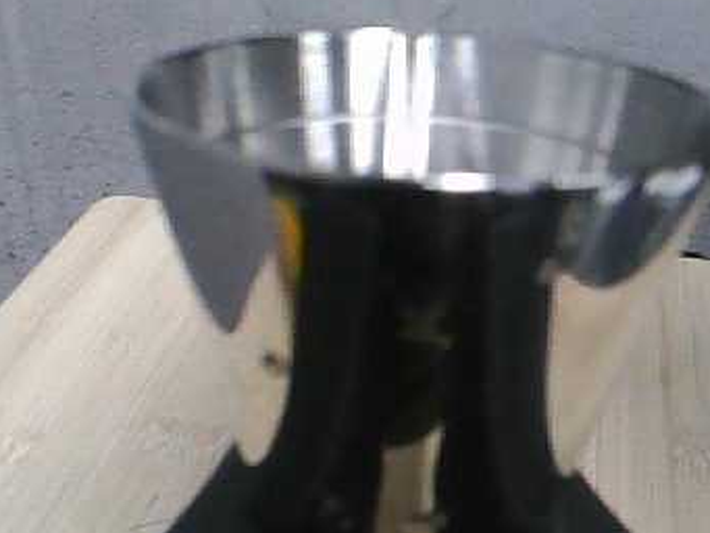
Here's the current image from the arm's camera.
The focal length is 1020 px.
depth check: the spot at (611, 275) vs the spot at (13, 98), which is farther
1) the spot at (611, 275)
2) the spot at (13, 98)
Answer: 2) the spot at (13, 98)
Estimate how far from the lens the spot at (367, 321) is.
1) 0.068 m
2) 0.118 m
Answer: 1) 0.068 m
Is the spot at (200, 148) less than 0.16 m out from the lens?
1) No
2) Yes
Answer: 2) Yes
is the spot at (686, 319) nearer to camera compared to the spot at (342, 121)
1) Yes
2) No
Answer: 2) No
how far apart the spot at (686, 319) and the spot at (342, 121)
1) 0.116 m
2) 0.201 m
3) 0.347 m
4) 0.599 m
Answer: 2) 0.201 m
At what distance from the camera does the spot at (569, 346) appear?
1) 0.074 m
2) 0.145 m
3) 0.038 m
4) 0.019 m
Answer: 1) 0.074 m
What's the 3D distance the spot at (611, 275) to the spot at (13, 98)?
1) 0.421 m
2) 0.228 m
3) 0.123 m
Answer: 1) 0.421 m
